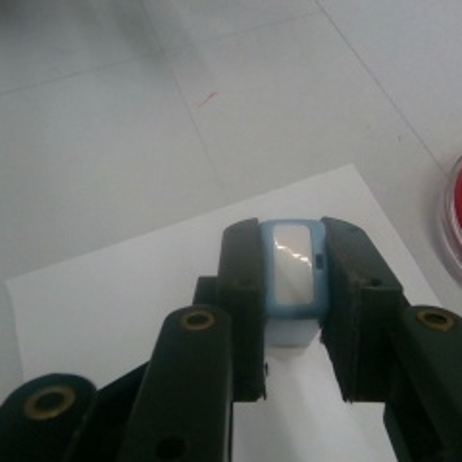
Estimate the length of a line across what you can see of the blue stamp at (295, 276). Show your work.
Actual size ~ 3.1 cm
Opposite edges: (293, 219), (298, 346)
Size in the image = sqrt((298 - 293)**2 + (346 - 219)**2) = 127 px
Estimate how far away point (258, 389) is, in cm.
7.9
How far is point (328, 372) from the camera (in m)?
0.140
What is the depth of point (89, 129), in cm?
19.0
